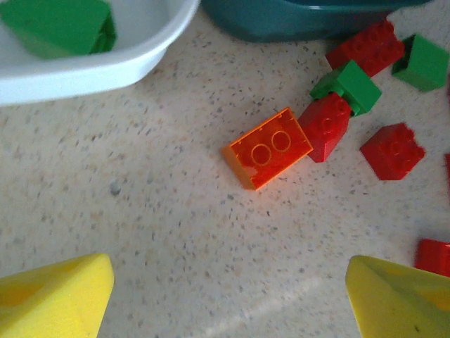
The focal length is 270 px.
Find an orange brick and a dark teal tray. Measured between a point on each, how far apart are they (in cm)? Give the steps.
Orange brick: at (277, 144), depth ≈ 17.0 cm
Dark teal tray: at (250, 20), depth ≈ 15.0 cm
Gap across the image ≈ 6.9 cm
Depth gap = 17.0 - 15.0 = 2.0 cm
Straight-line distance = √(gap across the image² + depth gap²) = √(6.9² + 2.0²) = 7.2 cm
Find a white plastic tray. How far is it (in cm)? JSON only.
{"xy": [149, 24], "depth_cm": 16.8}
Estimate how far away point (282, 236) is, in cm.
19.0
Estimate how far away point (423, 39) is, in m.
0.215
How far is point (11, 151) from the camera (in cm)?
14.9
